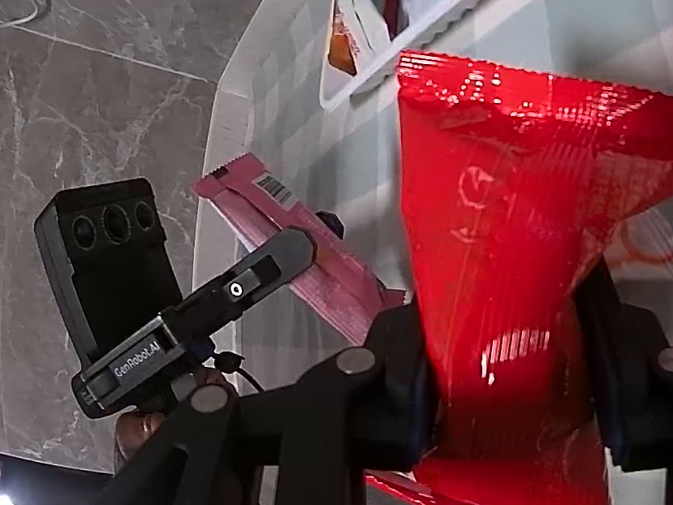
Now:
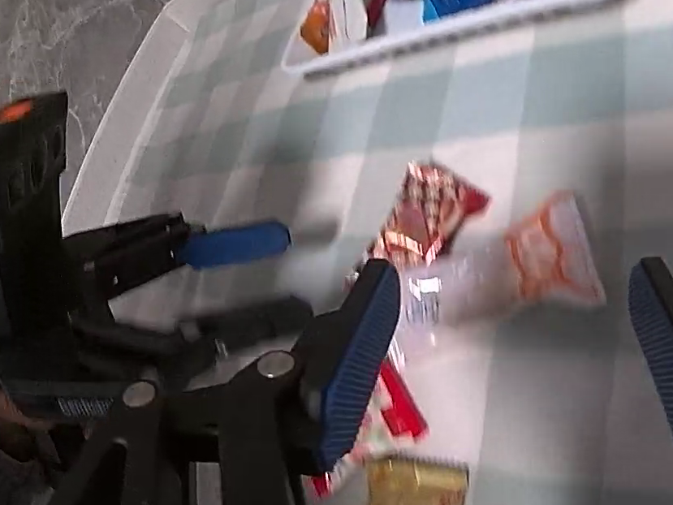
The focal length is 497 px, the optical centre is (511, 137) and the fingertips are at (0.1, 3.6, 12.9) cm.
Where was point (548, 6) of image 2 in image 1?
out of view
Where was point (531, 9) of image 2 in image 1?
out of view
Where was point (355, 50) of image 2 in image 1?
[381, 59]
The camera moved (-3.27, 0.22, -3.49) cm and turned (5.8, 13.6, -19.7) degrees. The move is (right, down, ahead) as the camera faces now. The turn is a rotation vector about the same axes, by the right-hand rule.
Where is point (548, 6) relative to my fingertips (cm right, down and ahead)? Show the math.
In image 1: out of view, so can't triangulate
Estimated depth ≈ 25.3 cm
Right of the camera = (x - centre x) * depth / focal length = (548 - 511) * 25.3 / 497 = 1.9 cm
Down from the camera = (y - centre y) * depth / focal length = (6 - 137) * 25.3 / 497 = -6.7 cm
From the fingertips = (right, down, depth) - fingertips = (1.9, -6.7, 25.3) - (0.1, 3.6, 12.9) = (1.8, -10.3, 12.4) cm
Between the fingers? no
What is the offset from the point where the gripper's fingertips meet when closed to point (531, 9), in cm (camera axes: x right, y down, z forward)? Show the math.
In image 1: out of view, so can't triangulate
Estimated depth ≈ 25.5 cm
Right of the camera = (x - centre x) * depth / focal length = (531 - 511) * 25.5 / 497 = 1.0 cm
Down from the camera = (y - centre y) * depth / focal length = (9 - 137) * 25.5 / 497 = -6.6 cm
From the fingertips = (right, down, depth) - fingertips = (1.0, -6.6, 25.5) - (0.1, 3.6, 12.9) = (0.9, -10.2, 12.6) cm
Between the fingers? no
